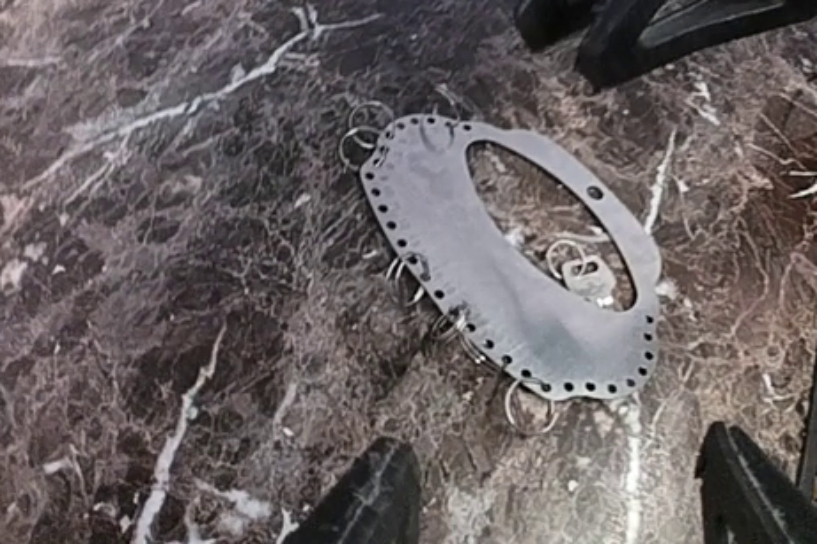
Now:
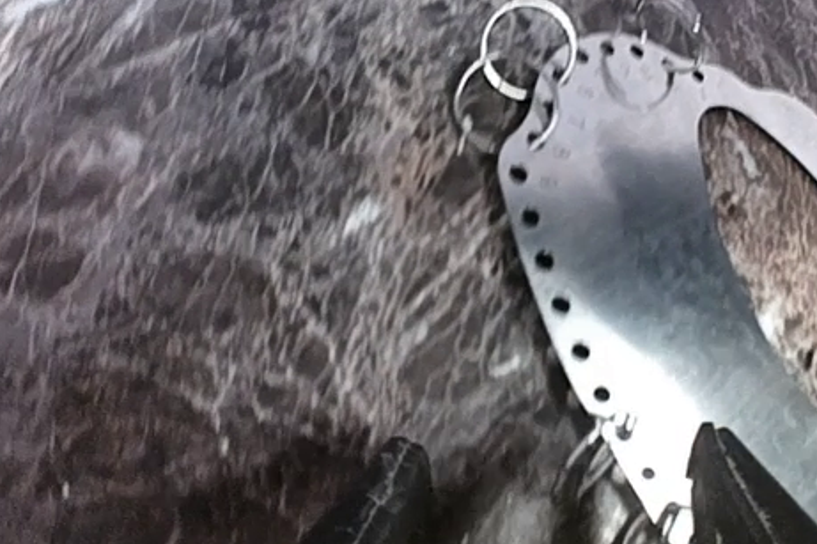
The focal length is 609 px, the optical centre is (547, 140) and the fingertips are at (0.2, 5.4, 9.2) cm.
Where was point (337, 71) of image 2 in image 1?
[286, 145]
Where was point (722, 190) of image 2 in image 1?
[482, 179]
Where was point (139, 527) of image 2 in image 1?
[207, 328]
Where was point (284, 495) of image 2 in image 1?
[273, 308]
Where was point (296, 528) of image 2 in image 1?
[278, 322]
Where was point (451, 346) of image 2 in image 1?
[344, 246]
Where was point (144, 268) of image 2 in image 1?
[208, 226]
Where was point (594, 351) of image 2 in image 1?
[408, 243]
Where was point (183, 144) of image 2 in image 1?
[220, 178]
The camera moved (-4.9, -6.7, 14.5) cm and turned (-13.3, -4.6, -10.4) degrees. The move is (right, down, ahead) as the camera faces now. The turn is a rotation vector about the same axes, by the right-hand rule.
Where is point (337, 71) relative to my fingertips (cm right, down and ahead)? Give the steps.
Same point in image 1: (286, 145)
Lens distortion: significant, but it mostly cancels in the depth
Corrected for the turn = (286, 145) rotated by (13.3, 4.6, 10.4) degrees = (351, -40)
Parallax in y = -40 − 71 = -111 px
Pixels from centre = -40 − 140 = -180 px
Depth = (focal length × move down − pixels from centre × move ahead) ÷ parallax = (609 × (-6.7) − (-180) × 14.5) ÷ (-111) = (-4080.3 − (-2610)) ÷ (-111) = -1470.3 ÷ (-111) = 13.2 cm
Right of the camera ≈ -4.7 cm
Down from the camera ≈ -1.6 cm
From the fingertips = (right, down, depth) − fingertips = (-4.7, -1.6, 13.2) − (0.2, 5.4, 9.2) = (-4.9, -7.0, 4.0) cm
Between the fingers? no
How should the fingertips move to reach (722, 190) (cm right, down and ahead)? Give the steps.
Same point in image 1: (482, 179)
Lens distortion: small
Corrected for the turn = (482, 179) rotated by (13.3, 4.6, 10.4) degrees = (537, 29)
Parallax in x = 537 − 722 = -185 px
Pixels from centre = 537 − 547 = -10 px
Depth = (focal length × move right − pixels from centre × move ahead) ÷ parallax = (609 × (-4.9) − (-10) × 14.5) ÷ (-185) = (-2984.1 − (-145)) ÷ (-185) = -2839.1 ÷ (-185) = 15.3 cm
Right of the camera ≈ 4.6 cm
Down from the camera ≈ 1.3 cm
From the fingertips = (right, down, depth) − fingertips = (4.6, 1.3, 15.3) − (0.2, 5.4, 9.2) = (4.4, -4.1, 6.1) cm
Between the fingers? no
